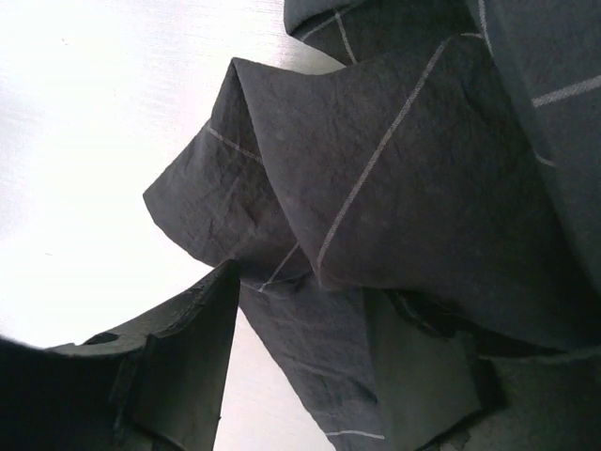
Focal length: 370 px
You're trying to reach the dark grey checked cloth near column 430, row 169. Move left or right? Right
